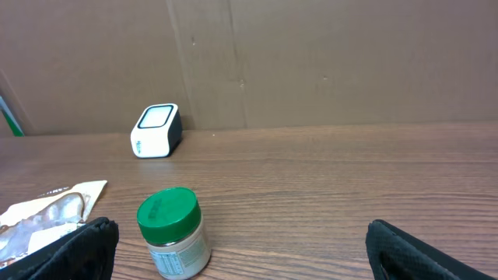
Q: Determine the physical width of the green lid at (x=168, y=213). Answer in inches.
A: roughly 2.4 inches
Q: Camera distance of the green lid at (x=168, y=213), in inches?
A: Maybe 10.4 inches.
